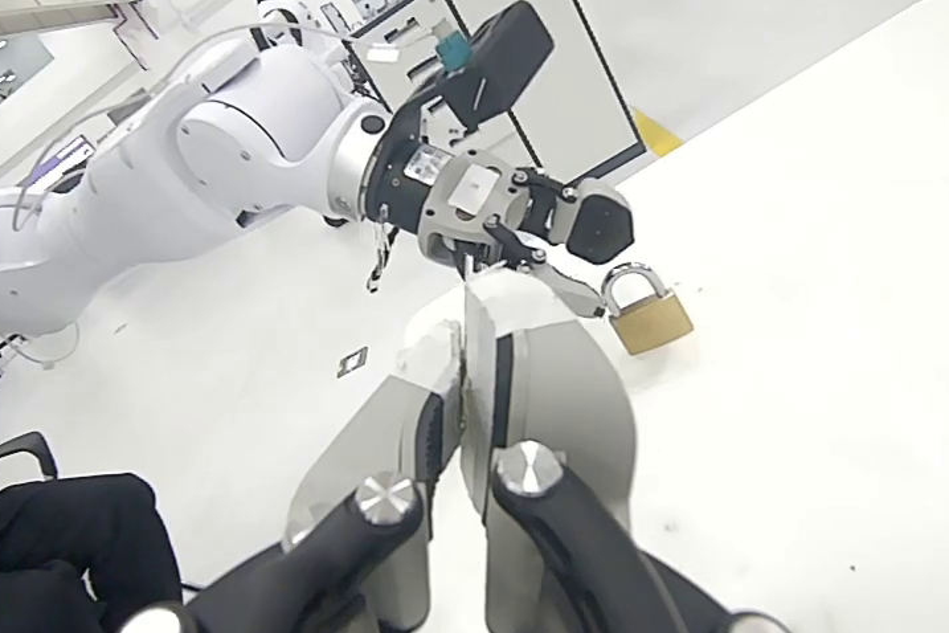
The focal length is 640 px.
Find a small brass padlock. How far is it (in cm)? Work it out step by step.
Position in the image: (651, 322)
Edge pixels: (610, 321), (669, 291)
Size in the image = √((669 − 610)² + (321 − 291)²) = 66 px
True size ≈ 4.0 cm
Depth = focal length × true size ÷ size in the image = 640 × 4.0 ÷ 66 = 38.8 cm
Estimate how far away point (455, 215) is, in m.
0.382
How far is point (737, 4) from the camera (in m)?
2.868
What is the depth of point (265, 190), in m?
0.414
